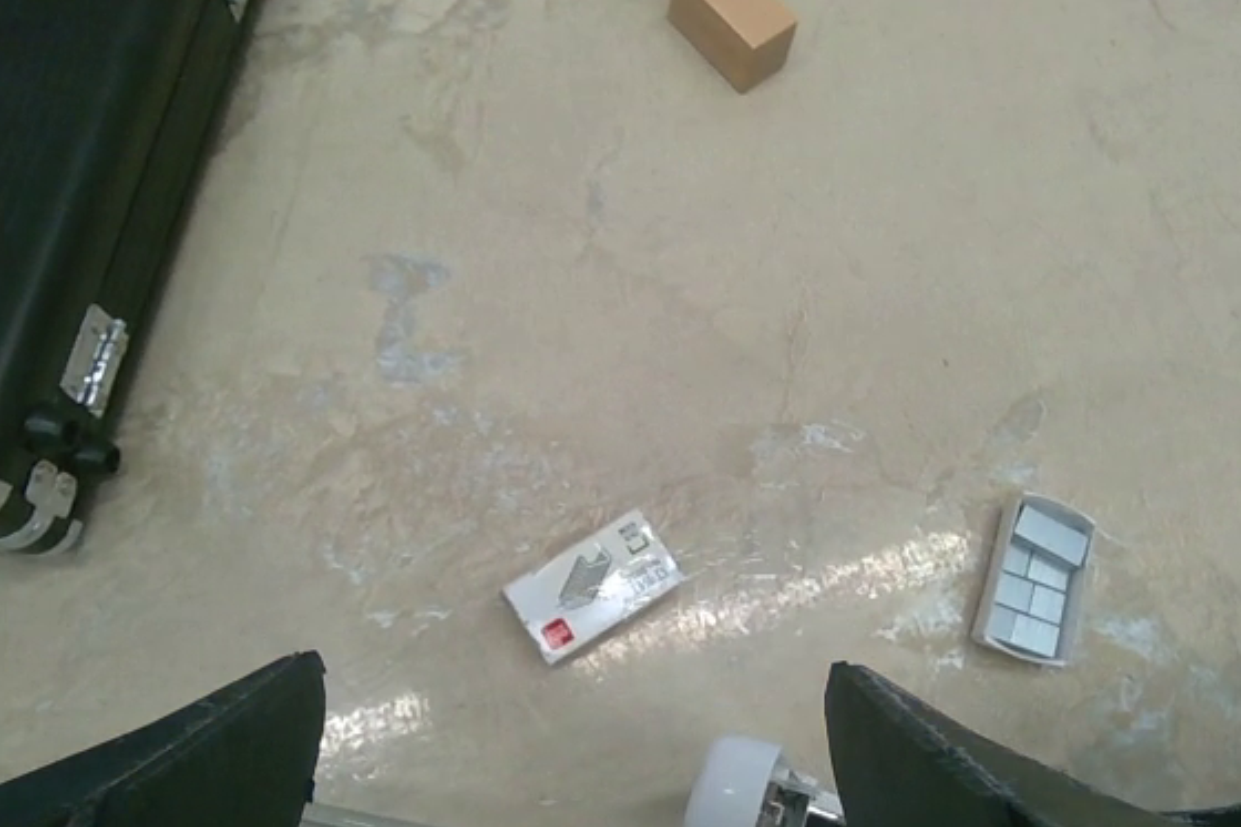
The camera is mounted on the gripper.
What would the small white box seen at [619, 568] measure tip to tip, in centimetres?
5.4 centimetres
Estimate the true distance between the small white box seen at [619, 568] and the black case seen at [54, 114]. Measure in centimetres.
23.2 centimetres
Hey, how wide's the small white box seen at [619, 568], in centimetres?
3.0 centimetres
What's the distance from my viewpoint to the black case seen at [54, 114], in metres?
0.272 metres
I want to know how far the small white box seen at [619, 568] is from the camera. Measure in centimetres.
29.0 centimetres
